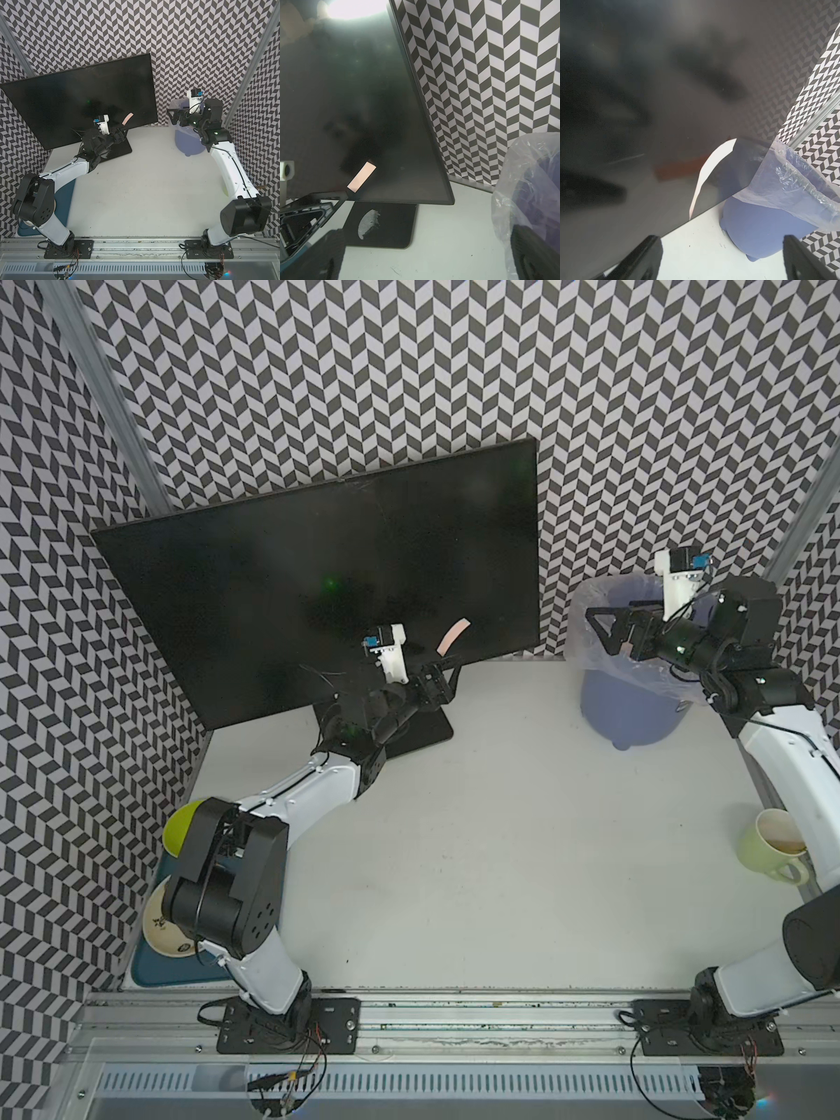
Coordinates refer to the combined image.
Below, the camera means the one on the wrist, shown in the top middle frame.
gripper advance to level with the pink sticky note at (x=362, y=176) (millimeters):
199
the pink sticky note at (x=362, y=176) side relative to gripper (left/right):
left
